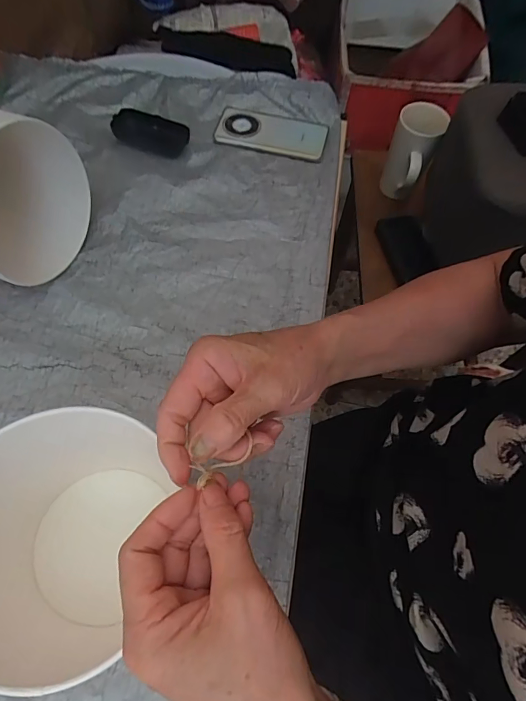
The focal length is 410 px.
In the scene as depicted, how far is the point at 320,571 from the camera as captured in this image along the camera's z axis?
38.8 cm

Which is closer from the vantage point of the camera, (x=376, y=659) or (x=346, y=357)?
(x=346, y=357)

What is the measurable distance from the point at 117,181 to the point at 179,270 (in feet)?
0.544

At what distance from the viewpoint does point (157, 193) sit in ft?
1.820

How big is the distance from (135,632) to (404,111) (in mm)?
856

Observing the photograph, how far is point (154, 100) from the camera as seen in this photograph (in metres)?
0.638

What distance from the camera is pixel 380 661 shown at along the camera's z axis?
35.1 centimetres

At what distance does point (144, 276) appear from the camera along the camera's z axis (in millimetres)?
498

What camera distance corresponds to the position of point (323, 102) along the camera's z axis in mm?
666

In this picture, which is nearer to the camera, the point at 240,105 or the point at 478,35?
the point at 240,105

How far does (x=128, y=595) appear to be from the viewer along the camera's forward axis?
0.634ft

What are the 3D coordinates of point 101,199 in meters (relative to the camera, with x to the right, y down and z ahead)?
(-0.212, -0.195, 0.538)

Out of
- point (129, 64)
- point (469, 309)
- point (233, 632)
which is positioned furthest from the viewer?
point (129, 64)

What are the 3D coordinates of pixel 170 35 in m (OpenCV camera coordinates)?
(-0.197, -0.660, 0.903)

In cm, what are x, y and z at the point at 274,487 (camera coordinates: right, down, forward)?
(1.0, 13.7, 39.4)

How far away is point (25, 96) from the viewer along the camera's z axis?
619mm

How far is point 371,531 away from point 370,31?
167.5cm

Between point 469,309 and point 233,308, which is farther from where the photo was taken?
point 233,308

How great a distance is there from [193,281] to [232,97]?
0.344m

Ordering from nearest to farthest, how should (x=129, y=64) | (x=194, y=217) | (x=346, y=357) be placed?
(x=346, y=357) → (x=194, y=217) → (x=129, y=64)

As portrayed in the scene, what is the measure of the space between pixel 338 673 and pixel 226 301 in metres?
0.393

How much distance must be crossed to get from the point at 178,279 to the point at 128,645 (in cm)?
39.1

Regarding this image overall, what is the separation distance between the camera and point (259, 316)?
1.600 ft
